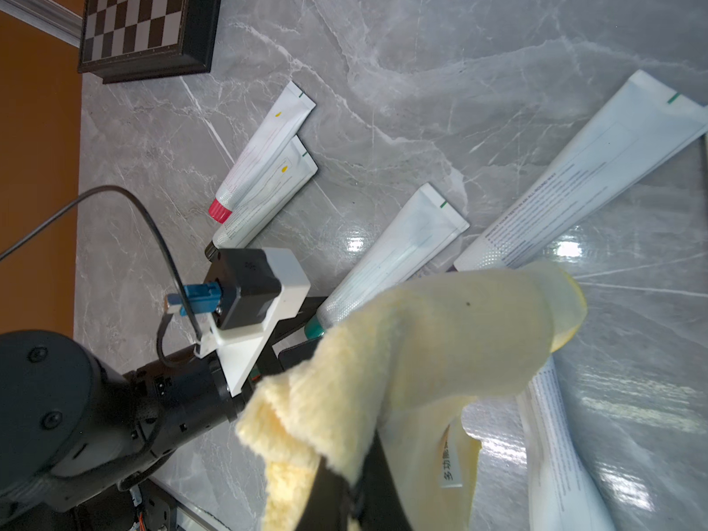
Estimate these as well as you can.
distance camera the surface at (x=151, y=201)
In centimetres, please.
Approximately 45.6 centimetres.

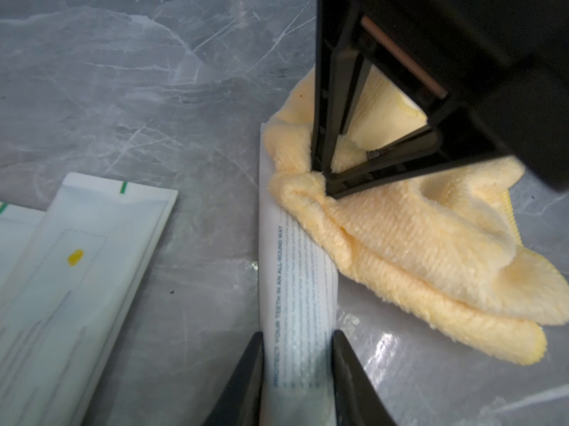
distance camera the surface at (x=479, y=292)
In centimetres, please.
Approximately 8.0 centimetres.

